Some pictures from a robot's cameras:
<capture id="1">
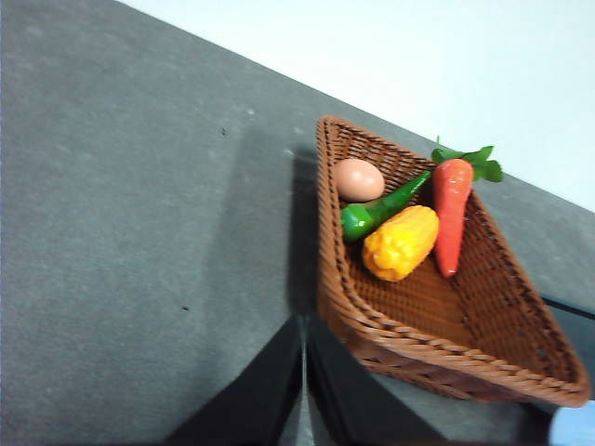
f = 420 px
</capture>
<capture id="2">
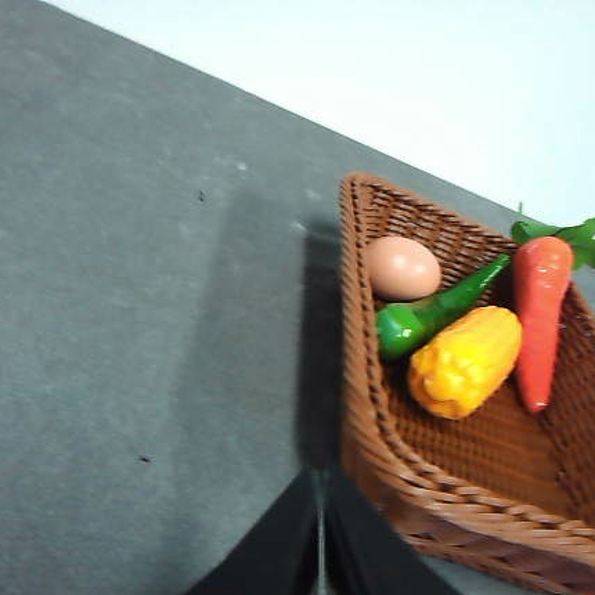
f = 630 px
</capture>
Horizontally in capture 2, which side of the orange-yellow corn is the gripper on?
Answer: Left
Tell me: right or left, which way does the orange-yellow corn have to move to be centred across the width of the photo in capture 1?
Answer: Left
